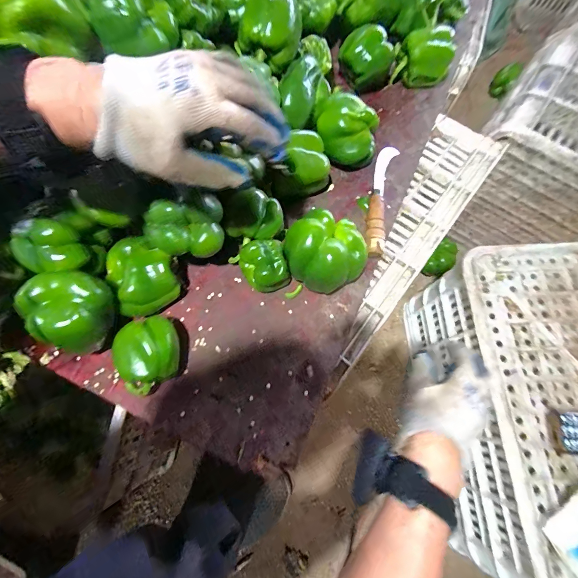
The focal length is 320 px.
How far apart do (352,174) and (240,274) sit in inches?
8.89

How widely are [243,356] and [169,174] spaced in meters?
0.231

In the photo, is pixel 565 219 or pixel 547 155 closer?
pixel 547 155

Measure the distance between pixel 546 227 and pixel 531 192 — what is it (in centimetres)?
9.1

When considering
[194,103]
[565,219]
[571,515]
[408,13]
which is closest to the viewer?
[194,103]

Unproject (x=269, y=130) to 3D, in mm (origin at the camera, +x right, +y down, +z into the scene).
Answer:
(-15, -126, 258)

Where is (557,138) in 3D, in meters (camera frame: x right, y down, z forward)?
(0.442, -0.247, 0.532)

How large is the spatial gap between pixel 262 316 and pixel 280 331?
1.18 inches

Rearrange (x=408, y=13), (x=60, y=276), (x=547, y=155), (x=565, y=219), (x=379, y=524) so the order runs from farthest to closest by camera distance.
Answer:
(x=565, y=219) → (x=547, y=155) → (x=408, y=13) → (x=60, y=276) → (x=379, y=524)

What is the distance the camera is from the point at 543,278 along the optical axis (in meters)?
0.520

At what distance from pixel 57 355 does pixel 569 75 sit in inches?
35.64

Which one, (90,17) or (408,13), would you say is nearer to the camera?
(90,17)

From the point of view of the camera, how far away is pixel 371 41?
46.4 centimetres

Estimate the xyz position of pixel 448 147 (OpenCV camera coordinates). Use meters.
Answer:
(0.257, -0.227, 0.520)

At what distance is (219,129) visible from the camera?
0.761 feet

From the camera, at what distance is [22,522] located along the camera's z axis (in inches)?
18.06

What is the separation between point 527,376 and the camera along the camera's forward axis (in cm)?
47.4

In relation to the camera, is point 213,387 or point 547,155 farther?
point 547,155

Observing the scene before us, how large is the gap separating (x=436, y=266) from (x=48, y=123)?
73.5cm

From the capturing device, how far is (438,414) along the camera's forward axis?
0.314 m

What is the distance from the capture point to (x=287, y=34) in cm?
41.7

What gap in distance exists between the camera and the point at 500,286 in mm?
509

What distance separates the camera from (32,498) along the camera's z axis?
473 millimetres
